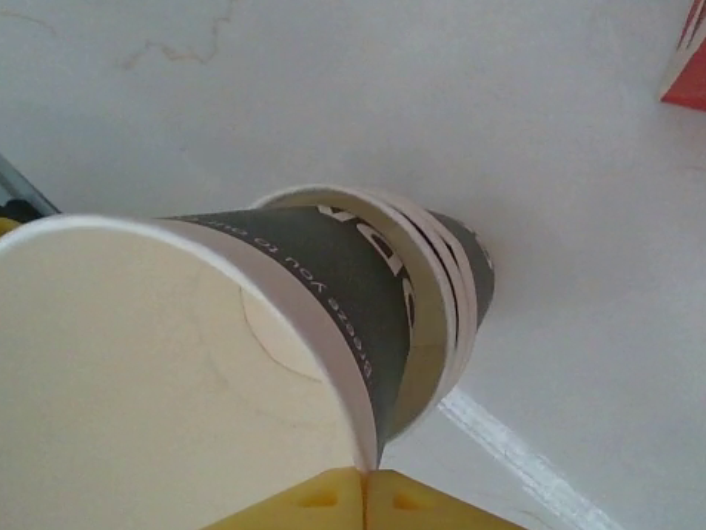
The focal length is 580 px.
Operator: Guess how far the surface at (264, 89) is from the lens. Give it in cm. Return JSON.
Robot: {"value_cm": 34.1}
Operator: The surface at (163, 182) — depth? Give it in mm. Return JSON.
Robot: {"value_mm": 377}
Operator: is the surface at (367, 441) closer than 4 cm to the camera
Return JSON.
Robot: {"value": false}
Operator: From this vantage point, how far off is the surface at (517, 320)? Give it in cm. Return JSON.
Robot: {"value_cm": 29.6}
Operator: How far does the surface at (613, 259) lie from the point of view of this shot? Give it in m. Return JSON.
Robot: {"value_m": 0.276}
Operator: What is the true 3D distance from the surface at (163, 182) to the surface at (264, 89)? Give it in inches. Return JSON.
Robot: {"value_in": 3.6}
